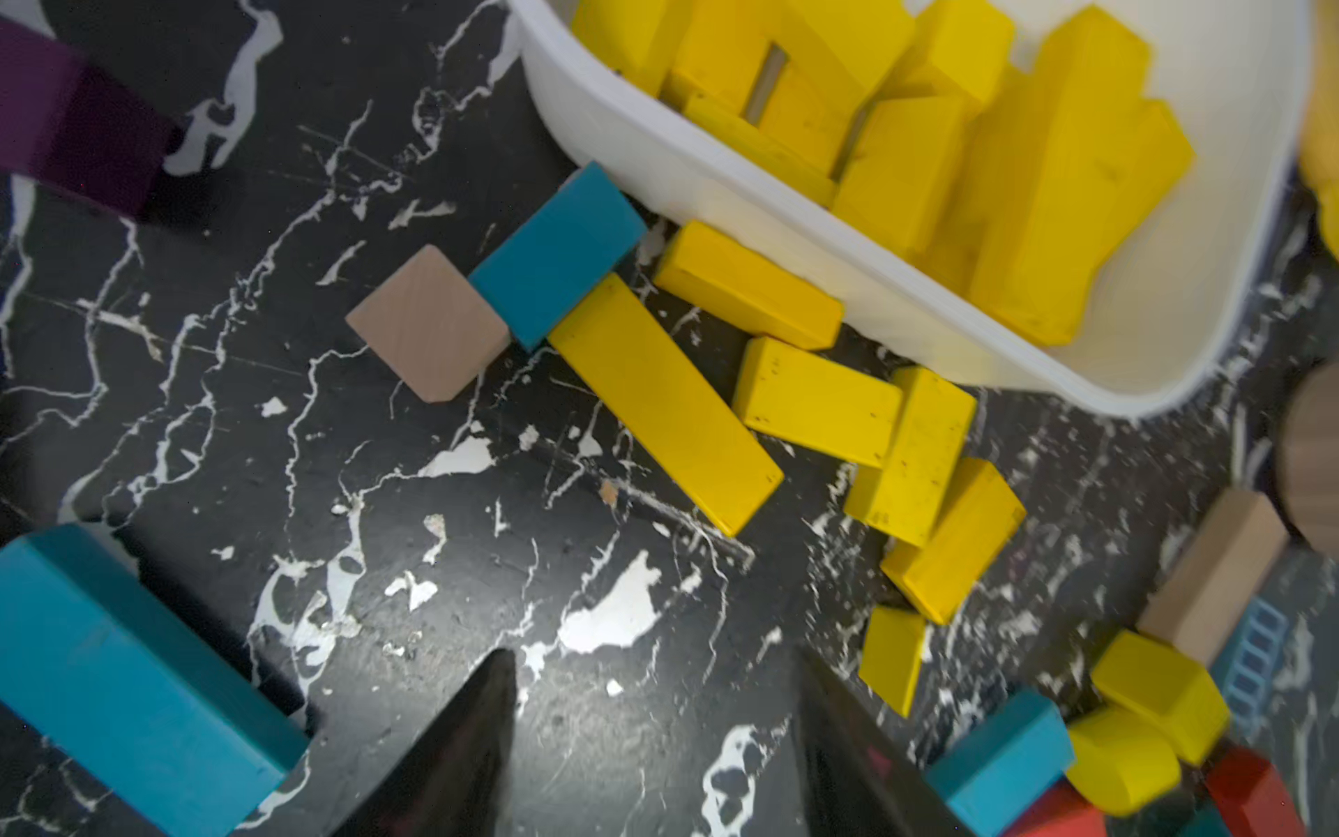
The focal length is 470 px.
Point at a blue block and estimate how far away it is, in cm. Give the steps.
Location: (583, 231)
Opposite edges: (498, 314), (623, 196)
Size in pixels = √((623 - 498)² + (314 - 196)²) = 172 px
Physical size ≈ 4.8 cm
Depth = focal length × physical size / size in pixels = 470 × 4.8 / 172 = 13.1 cm
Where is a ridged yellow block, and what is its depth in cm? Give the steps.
Location: (713, 271)
Opposite edges: (668, 248), (837, 336)
Size in pixels = √((837 - 668)² + (336 - 248)²) = 191 px
Physical size ≈ 6.1 cm
Depth = focal length × physical size / size in pixels = 470 × 6.1 / 191 = 15.0 cm
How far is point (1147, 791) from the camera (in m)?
0.193
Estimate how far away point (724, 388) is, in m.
0.173
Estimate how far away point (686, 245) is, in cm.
13.8
